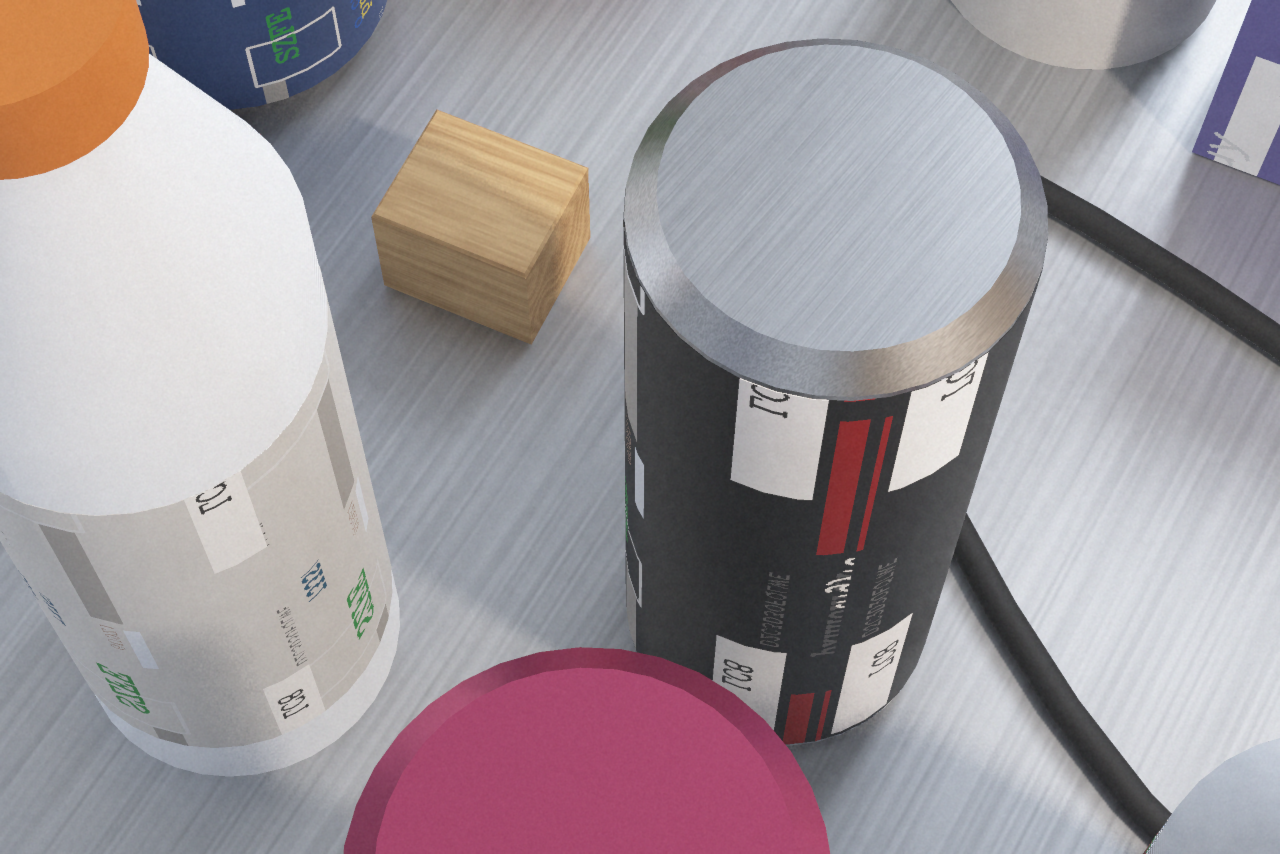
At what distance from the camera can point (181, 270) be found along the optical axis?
262 millimetres

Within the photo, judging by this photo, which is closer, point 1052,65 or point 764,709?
point 764,709

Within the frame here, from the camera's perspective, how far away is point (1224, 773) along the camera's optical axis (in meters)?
0.28

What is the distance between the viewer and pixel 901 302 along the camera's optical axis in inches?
10.54

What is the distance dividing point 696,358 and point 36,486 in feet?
0.28

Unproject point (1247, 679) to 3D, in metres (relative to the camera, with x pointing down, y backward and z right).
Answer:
(0.044, -0.388, 0.106)

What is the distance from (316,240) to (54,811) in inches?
4.70

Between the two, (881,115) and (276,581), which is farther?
(276,581)

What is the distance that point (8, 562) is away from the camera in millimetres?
398

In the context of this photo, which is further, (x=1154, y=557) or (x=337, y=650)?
(x=1154, y=557)

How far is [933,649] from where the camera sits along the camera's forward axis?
39.1 cm

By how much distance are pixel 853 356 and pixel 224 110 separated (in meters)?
0.09

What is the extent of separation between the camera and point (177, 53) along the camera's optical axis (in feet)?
1.38

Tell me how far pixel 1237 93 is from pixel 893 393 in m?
0.18

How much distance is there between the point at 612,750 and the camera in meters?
0.24

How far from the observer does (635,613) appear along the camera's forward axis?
37.2 centimetres

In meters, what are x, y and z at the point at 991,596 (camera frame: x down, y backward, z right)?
(0.030, -0.390, 0.061)
